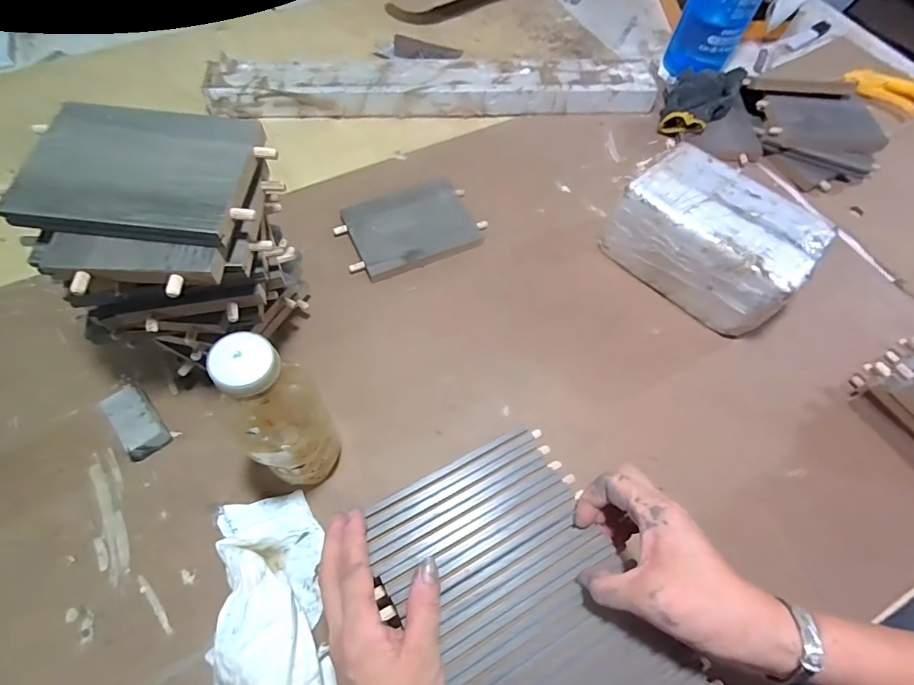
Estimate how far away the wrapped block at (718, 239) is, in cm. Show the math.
Edge pixels: (631, 180), (799, 290)
Actual size ~ 23.9 cm
Size in the image = sqrt((799 - 631)**2 + (290 - 180)**2) = 201 px
Focal length ~ 450 px
Depth = focal length * actual size / size in the image = 450 * 23.9 / 201 = 53.5 cm
